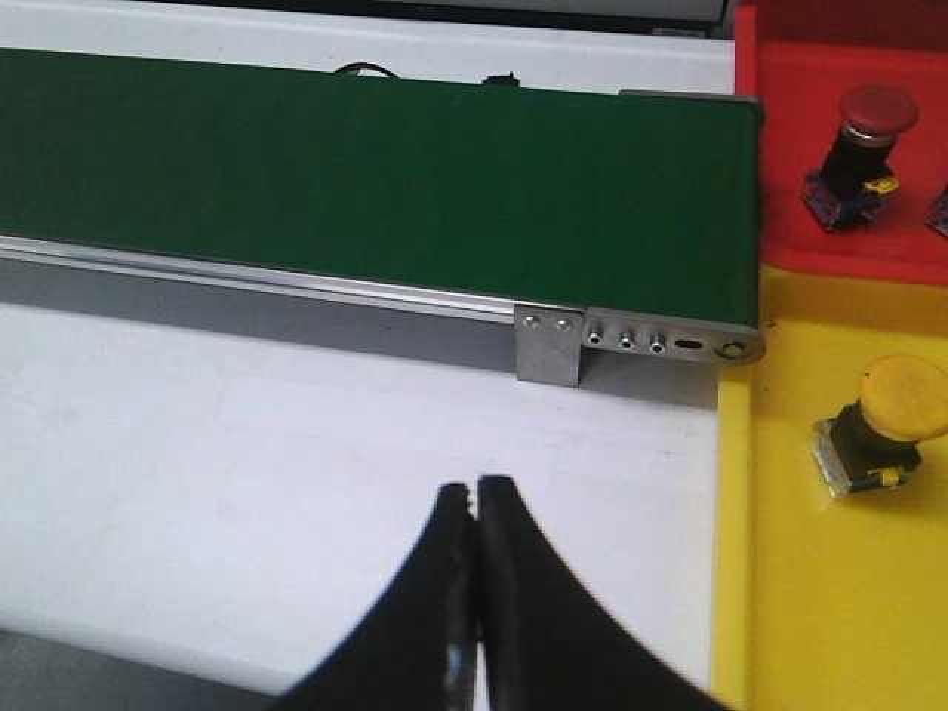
To crop the yellow button at x=904, y=391 out of the photo while keeping the red button at x=877, y=110, which edge should you trim from: top or bottom? Format: JSON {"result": "bottom"}
To centre the yellow tray at x=831, y=585 in the next shot, should the wrist yaw right or left? Format: JSON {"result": "right"}
Should a stitched panorama frame go on the right or left edge to reveal more space on the red button at x=877, y=110's side of the gripper? Format: JSON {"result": "right"}
